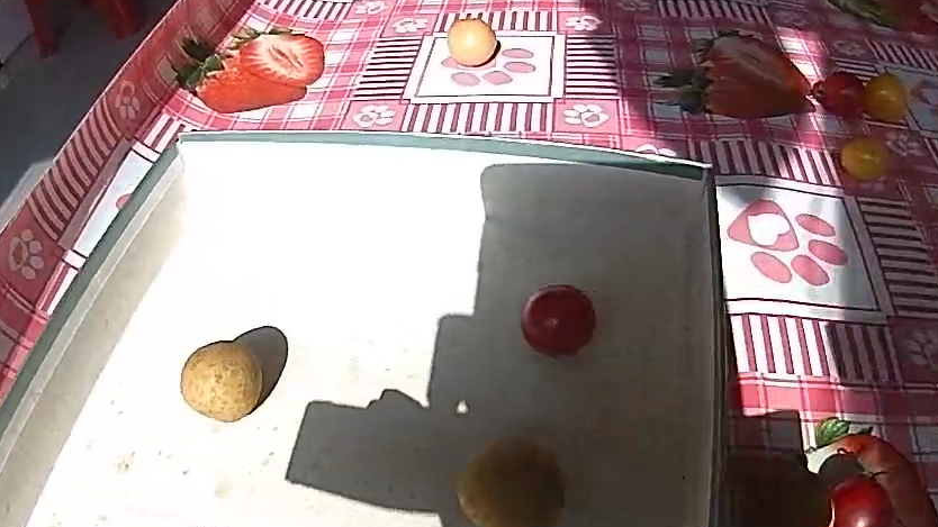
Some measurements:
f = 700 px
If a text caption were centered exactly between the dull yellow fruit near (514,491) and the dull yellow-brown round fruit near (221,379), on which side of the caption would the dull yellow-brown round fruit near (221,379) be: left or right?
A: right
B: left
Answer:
B
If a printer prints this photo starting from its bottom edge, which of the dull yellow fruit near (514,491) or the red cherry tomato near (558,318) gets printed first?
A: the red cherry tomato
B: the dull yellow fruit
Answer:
B
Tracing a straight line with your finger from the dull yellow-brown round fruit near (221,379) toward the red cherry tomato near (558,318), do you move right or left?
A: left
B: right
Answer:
B
